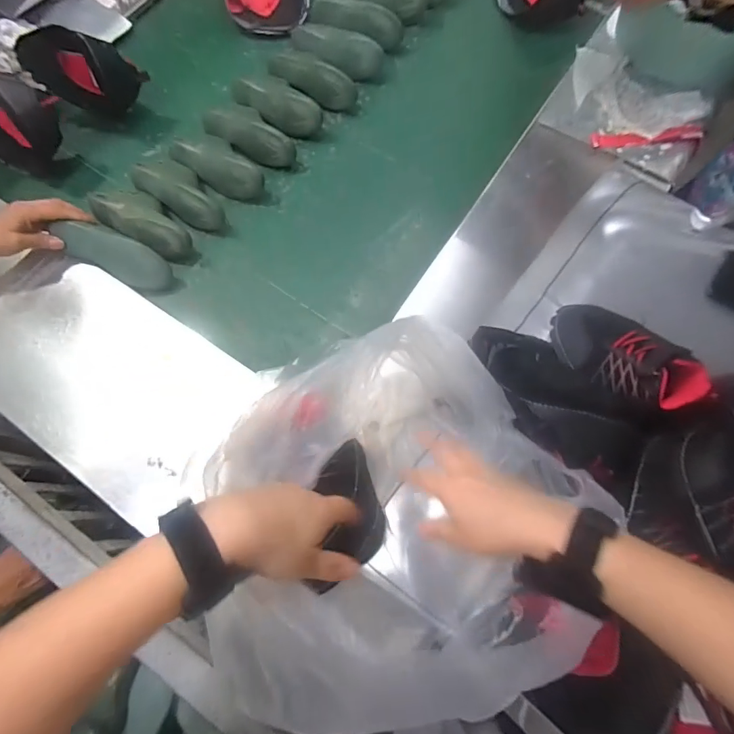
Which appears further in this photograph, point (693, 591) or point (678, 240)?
point (678, 240)

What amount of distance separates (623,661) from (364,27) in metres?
1.01

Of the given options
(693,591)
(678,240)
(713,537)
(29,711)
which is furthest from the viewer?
(678,240)

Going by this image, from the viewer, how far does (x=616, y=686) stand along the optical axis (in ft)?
1.46

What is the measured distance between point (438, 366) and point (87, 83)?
781 millimetres

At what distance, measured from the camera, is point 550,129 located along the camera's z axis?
0.75 m

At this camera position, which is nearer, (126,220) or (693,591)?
(693,591)

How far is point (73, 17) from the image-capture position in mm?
798

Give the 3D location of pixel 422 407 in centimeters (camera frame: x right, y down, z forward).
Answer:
(6.9, 5.1, 56.6)

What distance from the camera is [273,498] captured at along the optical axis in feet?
0.96

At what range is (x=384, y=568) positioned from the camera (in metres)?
0.51

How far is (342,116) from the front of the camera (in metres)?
0.81

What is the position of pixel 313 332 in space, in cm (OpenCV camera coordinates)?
(-8.3, -5.2, 65.6)

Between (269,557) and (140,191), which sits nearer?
(269,557)

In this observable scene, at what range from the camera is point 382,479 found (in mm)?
550

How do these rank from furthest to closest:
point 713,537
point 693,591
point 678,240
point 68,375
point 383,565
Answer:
point 678,240
point 68,375
point 383,565
point 713,537
point 693,591

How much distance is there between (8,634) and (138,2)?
110.7cm

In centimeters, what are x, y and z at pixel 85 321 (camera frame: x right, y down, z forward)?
(-41.9, -6.8, 62.7)

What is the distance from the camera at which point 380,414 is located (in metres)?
0.59

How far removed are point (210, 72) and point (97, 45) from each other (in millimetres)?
217

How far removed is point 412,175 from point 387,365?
1.169 feet

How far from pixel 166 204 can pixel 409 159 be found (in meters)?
0.42

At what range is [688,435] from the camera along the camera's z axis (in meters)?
0.49
